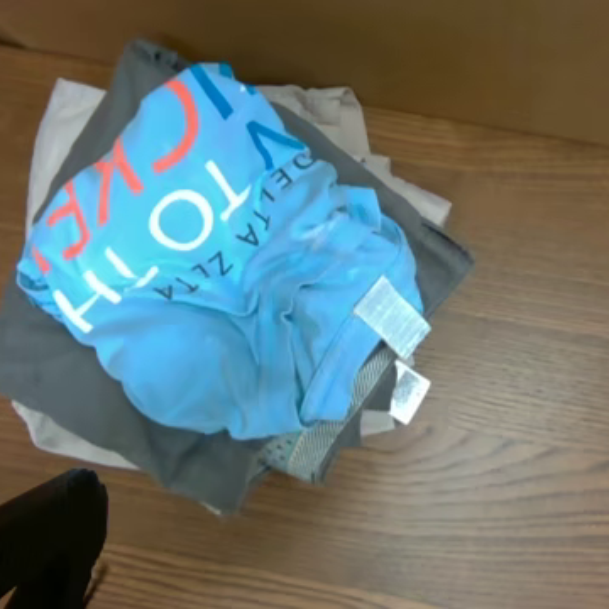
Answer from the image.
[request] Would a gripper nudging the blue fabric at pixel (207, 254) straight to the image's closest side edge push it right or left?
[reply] Left.
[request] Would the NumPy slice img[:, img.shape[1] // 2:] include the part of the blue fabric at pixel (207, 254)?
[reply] No.
